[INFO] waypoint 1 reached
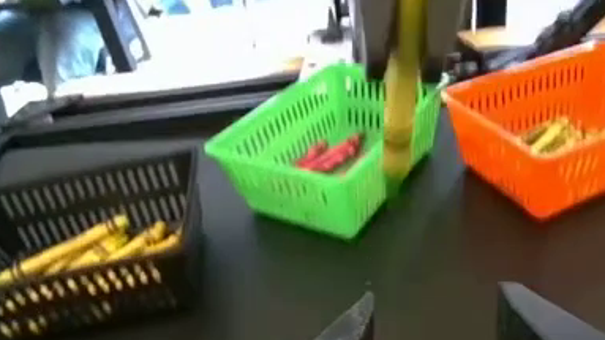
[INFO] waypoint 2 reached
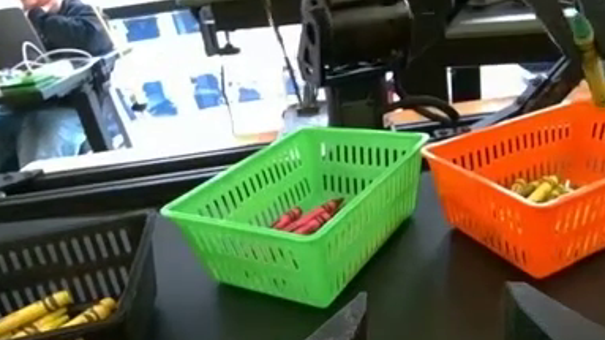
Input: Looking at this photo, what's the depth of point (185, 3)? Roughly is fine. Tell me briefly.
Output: 87 centimetres or so.
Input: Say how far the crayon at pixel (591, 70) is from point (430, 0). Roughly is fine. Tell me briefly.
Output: About 54 centimetres apart.
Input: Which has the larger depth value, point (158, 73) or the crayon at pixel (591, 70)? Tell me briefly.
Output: Point (158, 73) sits farther back.
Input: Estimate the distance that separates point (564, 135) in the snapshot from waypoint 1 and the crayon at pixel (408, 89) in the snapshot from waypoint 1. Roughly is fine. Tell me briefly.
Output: Somewhere around 29 centimetres.
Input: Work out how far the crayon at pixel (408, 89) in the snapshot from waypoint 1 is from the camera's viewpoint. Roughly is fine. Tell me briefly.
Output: The depth is 13 centimetres.
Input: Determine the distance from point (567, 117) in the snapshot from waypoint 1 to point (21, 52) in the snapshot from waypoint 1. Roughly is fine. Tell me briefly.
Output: Estimated: 231 centimetres.
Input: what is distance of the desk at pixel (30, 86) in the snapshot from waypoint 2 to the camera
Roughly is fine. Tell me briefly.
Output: I'd estimate 167 centimetres.
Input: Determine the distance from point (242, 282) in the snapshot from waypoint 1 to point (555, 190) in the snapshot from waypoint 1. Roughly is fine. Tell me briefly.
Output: Roughly 20 centimetres.
